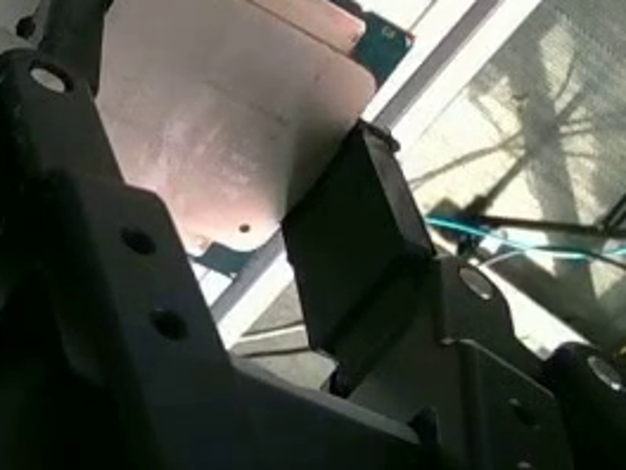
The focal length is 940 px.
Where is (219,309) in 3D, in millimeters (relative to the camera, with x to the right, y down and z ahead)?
(-45, 35, 452)

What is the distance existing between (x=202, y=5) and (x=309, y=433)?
0.225ft

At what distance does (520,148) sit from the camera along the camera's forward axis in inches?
55.77

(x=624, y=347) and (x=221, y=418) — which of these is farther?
(x=624, y=347)

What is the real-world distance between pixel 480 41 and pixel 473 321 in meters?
0.297

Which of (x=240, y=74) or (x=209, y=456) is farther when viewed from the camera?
(x=240, y=74)

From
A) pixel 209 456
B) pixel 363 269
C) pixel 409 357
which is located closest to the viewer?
pixel 209 456

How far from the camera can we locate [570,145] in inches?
56.14

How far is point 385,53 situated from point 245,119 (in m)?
0.023

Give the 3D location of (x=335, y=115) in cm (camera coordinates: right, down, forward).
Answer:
(0.3, -1.8, 14.5)

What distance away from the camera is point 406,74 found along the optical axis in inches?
15.72

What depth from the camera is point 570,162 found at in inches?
56.74

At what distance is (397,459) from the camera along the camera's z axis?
9.2cm

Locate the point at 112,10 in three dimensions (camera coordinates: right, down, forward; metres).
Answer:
(-0.029, -0.032, 0.130)

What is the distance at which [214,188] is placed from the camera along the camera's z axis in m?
0.149

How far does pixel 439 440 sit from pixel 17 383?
4.2cm

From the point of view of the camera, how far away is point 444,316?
0.114m

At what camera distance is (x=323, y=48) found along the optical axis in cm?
13.9

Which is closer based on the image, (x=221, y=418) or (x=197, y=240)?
(x=221, y=418)

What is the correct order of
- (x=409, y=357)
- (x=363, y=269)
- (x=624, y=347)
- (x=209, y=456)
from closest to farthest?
(x=209, y=456), (x=409, y=357), (x=363, y=269), (x=624, y=347)

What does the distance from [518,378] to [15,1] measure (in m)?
0.300

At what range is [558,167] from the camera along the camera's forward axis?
1.443 meters

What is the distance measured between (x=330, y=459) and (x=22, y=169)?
40 millimetres
